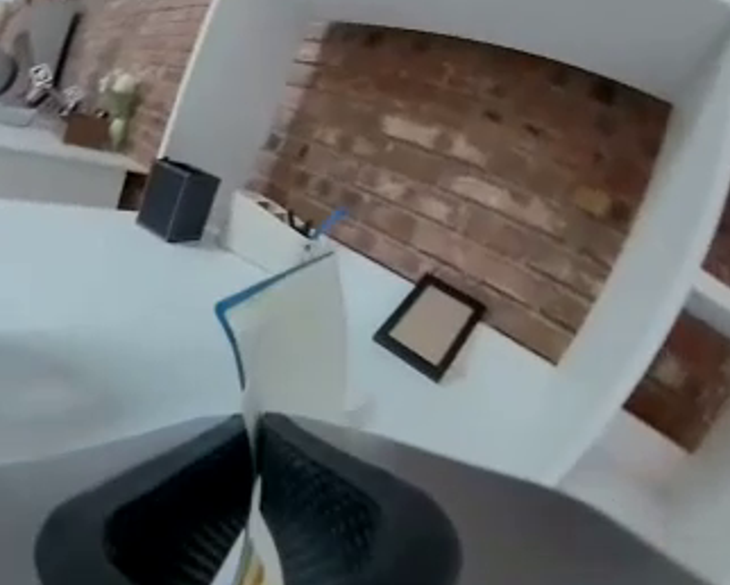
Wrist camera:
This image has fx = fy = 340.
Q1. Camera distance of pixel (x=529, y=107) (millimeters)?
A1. 539 millimetres

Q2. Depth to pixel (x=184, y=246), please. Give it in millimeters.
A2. 489 millimetres

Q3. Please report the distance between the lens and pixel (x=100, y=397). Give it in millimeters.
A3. 192 millimetres

